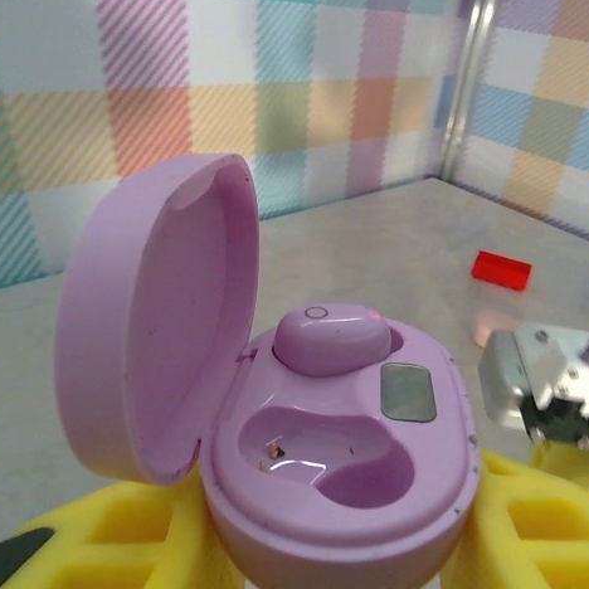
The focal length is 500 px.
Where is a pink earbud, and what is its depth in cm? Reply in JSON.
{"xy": [329, 340], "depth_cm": 8.2}
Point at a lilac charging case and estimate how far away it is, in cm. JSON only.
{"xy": [166, 387], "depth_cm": 7.6}
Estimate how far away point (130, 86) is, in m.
0.485
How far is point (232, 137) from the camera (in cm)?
59.2
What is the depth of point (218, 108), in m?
0.564
